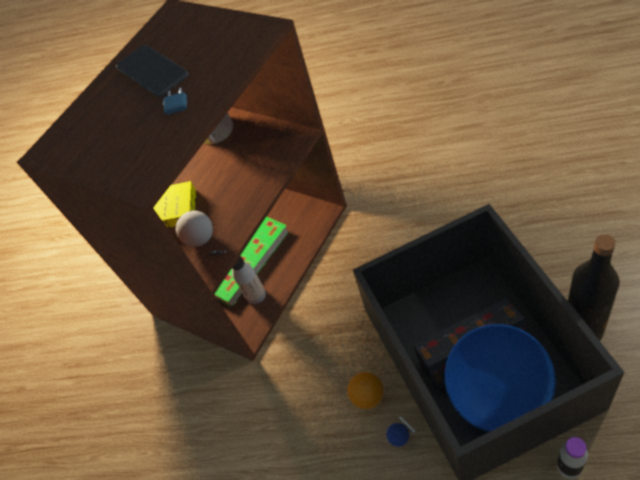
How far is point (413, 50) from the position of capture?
5.978ft

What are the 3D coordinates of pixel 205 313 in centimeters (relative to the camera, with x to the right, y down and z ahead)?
(-22.1, 14.2, 124.3)

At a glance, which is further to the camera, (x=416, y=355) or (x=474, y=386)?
(x=416, y=355)

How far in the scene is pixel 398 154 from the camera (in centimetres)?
161.3

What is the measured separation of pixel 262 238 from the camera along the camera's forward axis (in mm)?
1501

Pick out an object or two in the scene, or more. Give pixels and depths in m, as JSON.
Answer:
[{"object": "bottle", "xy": [248, 281], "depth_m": 1.364}]

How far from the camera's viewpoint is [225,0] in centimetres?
216.5

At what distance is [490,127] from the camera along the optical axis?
5.246 ft

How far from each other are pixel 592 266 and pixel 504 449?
13.29 inches

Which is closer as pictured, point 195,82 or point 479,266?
point 195,82

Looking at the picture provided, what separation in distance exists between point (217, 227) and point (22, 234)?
0.78 metres

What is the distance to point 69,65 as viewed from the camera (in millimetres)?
2142

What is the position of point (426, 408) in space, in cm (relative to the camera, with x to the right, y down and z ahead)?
(18.3, 29.0, 110.8)

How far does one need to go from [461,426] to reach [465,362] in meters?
0.12

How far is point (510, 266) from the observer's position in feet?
4.18

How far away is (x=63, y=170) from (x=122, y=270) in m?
0.32

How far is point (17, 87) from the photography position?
6.998ft
